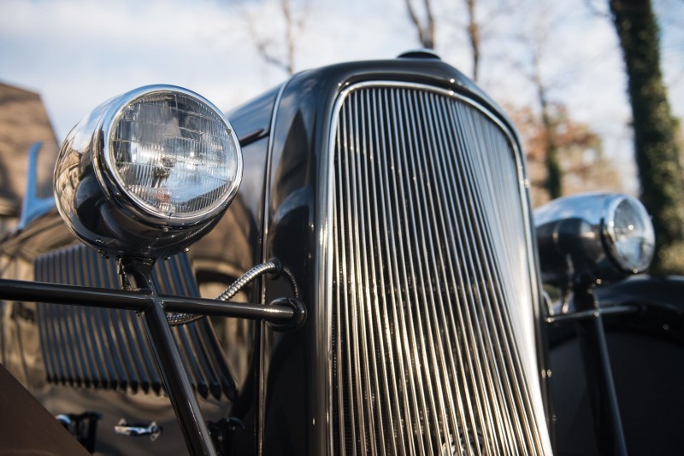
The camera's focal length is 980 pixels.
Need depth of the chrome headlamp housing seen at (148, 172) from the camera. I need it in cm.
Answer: around 128.3 cm
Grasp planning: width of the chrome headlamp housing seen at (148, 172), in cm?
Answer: around 21.7 cm
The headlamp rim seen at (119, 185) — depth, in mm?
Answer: around 1254 mm
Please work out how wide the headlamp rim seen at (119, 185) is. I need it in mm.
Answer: around 192 mm
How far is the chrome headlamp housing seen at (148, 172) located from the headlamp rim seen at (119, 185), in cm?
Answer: around 4.6 cm
